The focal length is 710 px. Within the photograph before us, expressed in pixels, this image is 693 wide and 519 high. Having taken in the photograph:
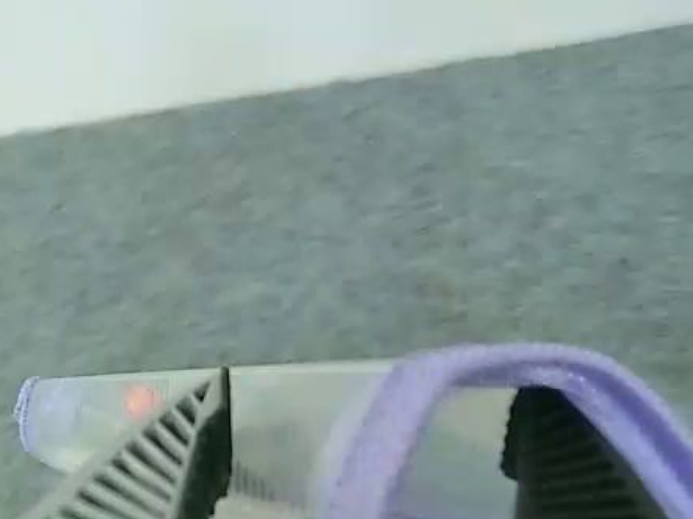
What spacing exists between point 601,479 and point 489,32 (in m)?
0.487

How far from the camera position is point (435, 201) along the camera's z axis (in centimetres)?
44.0

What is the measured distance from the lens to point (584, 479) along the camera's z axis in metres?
0.097

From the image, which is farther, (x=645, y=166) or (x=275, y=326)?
(x=645, y=166)

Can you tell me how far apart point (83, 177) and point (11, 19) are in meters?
0.096

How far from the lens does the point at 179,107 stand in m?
0.475

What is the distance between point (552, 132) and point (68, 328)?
338mm

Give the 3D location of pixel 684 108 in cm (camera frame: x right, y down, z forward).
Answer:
(23.8, -10.6, 52.7)

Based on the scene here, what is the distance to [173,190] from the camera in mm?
422

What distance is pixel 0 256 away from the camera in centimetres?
37.4

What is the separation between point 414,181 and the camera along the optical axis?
45.0 centimetres

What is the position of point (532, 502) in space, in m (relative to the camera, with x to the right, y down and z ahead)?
(0.024, 0.031, 0.092)

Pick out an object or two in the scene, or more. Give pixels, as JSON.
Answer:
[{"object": "pouch", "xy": [292, 441]}]

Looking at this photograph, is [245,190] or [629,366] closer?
[629,366]

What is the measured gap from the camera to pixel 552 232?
0.432 metres

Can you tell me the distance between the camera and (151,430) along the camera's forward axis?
0.358ft

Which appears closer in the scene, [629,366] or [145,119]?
[629,366]

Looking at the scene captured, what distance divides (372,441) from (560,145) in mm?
426
